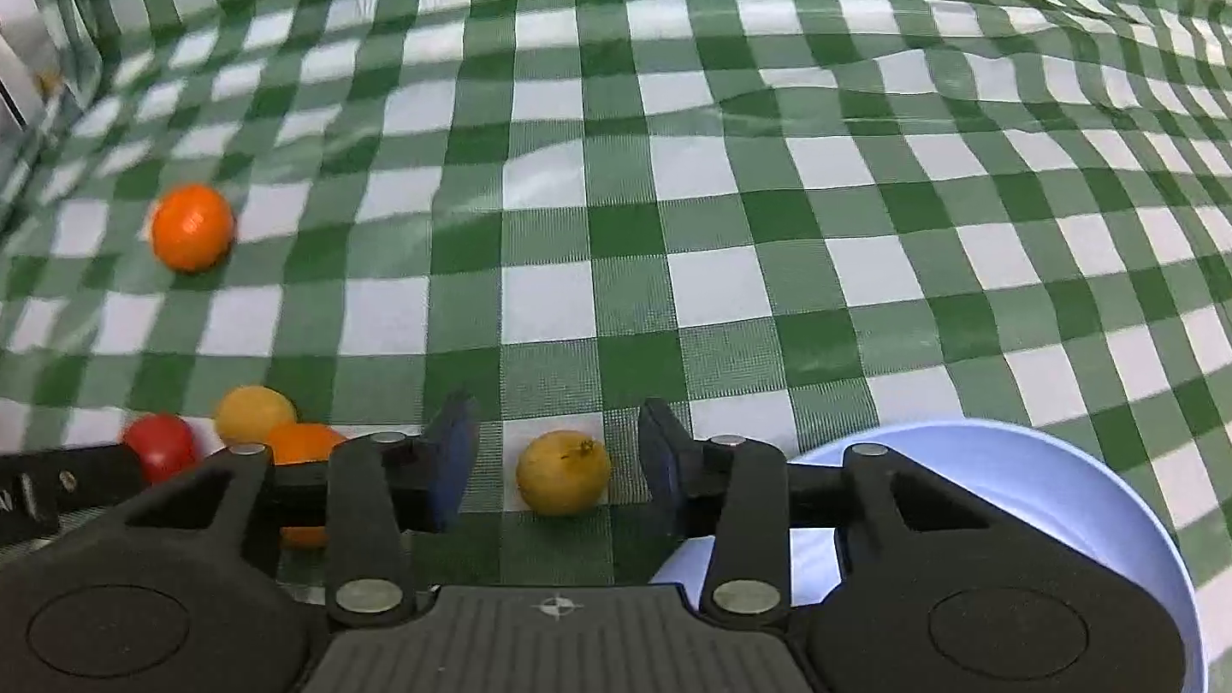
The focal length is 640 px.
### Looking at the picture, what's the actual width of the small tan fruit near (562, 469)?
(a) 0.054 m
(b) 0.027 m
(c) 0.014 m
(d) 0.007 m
b

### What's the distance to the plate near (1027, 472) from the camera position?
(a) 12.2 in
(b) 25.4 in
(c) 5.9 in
c

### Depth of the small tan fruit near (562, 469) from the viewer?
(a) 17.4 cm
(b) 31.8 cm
a

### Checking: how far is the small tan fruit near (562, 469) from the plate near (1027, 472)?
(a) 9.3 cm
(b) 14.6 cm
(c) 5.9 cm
b

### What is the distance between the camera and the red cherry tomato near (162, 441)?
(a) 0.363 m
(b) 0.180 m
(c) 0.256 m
b

